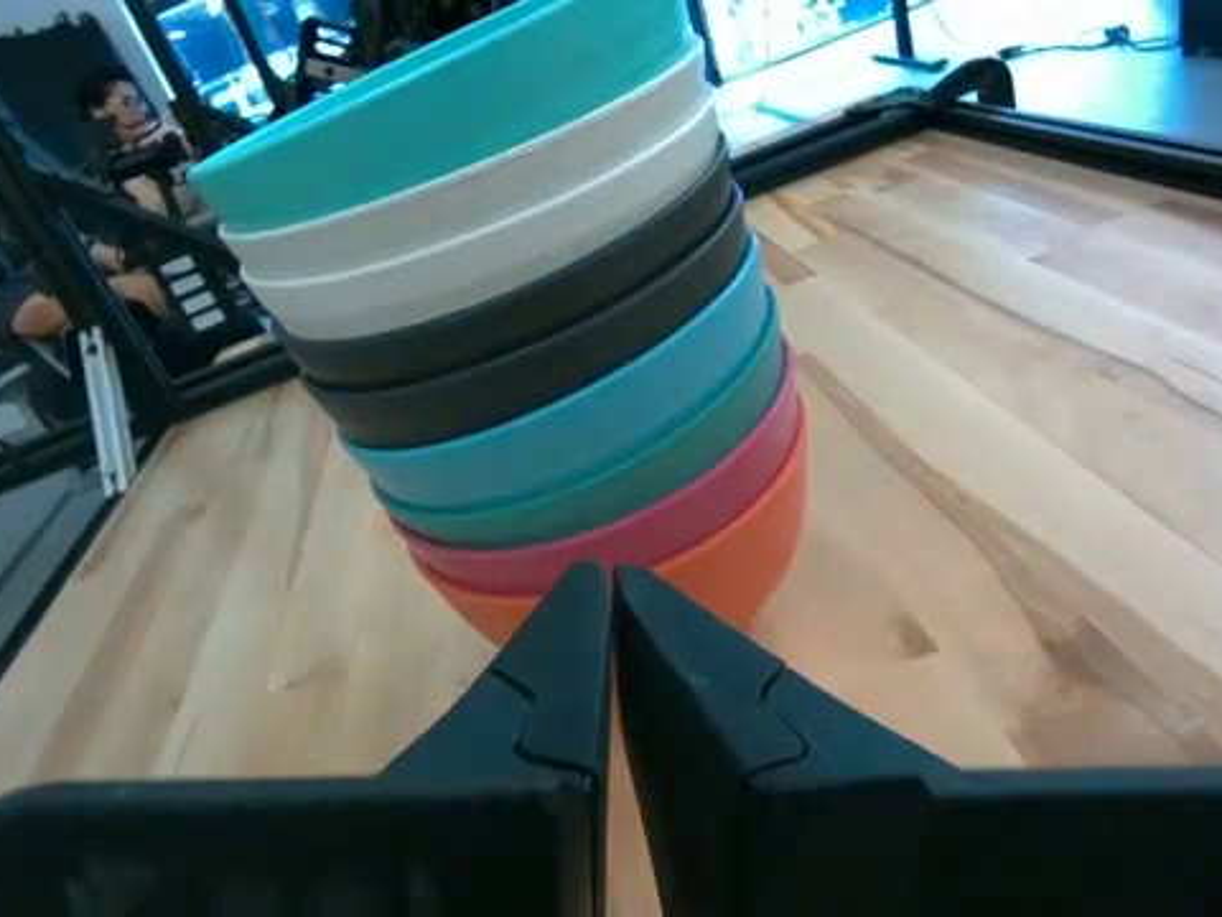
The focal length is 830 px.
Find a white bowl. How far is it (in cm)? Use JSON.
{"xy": [469, 199], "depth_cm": 17.1}
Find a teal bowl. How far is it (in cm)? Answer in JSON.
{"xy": [548, 59], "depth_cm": 16.4}
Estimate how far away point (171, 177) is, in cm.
182.5
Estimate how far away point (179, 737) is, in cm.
36.9
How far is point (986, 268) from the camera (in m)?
0.466
